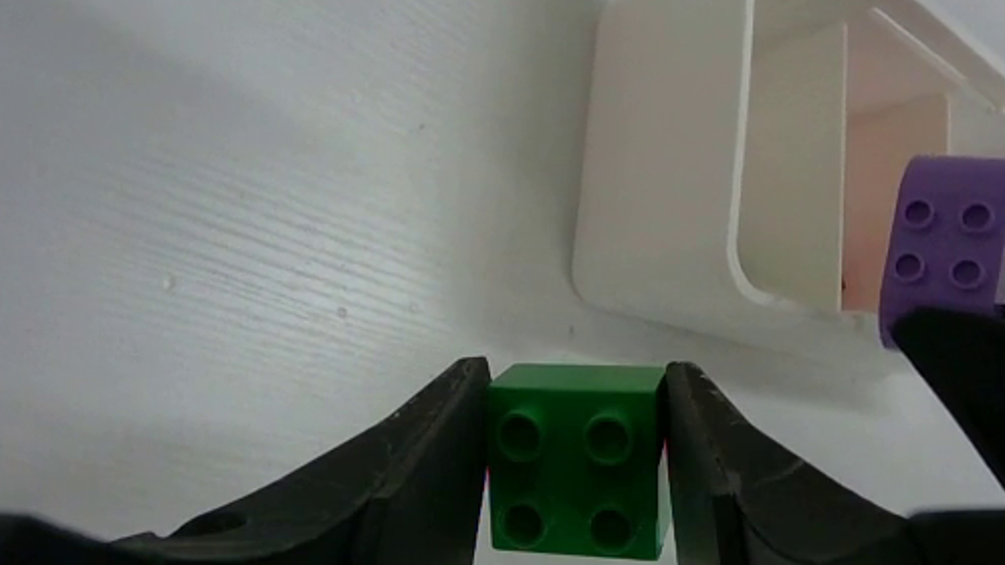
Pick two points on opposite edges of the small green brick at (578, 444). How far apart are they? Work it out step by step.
Physical size ≈ 3.4 cm
Edges: (578, 366), (578, 553)
Size in pixels = 553 − 366 = 187 px
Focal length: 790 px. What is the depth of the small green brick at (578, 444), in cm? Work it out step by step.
Distance = focal length × physical size ÷ size in pixels = 790 × 3.4 ÷ 187 = 14.4 cm
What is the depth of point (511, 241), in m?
0.29
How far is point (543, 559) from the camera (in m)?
0.28
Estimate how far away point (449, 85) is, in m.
0.28
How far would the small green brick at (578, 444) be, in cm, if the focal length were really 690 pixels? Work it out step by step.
Distance = focal length × physical size ÷ size in pixels = 690 × 3.4 ÷ 187 = 12.5 cm
